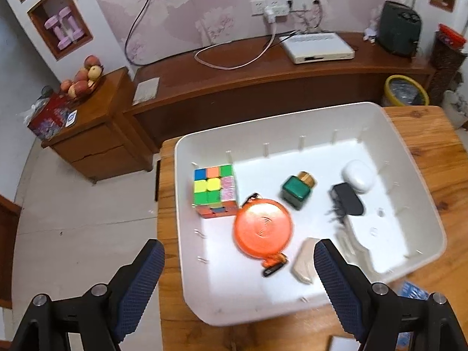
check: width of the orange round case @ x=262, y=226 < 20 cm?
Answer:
Yes
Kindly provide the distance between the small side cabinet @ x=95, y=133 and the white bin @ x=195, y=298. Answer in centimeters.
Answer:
I get 96.5 cm.
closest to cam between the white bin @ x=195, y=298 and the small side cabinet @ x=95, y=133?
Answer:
That's the white bin.
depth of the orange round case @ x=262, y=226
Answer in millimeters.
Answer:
The depth is 275 mm.
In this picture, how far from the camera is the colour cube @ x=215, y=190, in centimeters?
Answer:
Its depth is about 29.2 cm.
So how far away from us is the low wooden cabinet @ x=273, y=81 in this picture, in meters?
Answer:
The low wooden cabinet @ x=273, y=81 sits about 0.940 m away.
